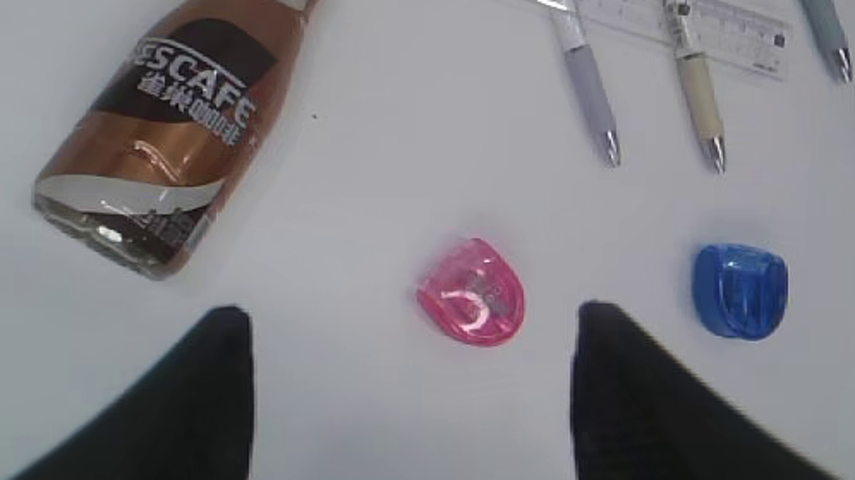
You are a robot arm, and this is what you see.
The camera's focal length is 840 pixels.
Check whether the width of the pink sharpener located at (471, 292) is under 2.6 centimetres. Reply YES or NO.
NO
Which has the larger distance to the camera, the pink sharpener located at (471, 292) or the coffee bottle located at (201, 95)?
Farther: the pink sharpener
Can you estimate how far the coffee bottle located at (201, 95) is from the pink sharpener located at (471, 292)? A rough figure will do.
roughly 5 inches
